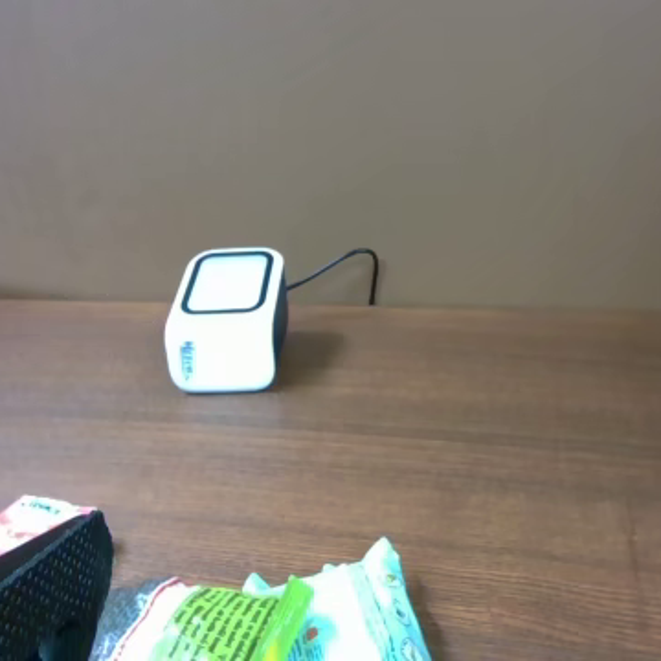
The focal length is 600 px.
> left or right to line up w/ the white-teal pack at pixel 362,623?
From the hand's current position, the white-teal pack at pixel 362,623 is to the left.
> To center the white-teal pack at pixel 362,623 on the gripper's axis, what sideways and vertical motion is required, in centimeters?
To center the white-teal pack at pixel 362,623 on the tool axis, the gripper moves 1.5 centimeters to the left and 15.0 centimeters down.
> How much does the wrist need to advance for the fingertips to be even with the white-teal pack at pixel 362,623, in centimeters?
Measured along the approach axis, the fingertips are short of the white-teal pack at pixel 362,623 by 10.8 centimeters.
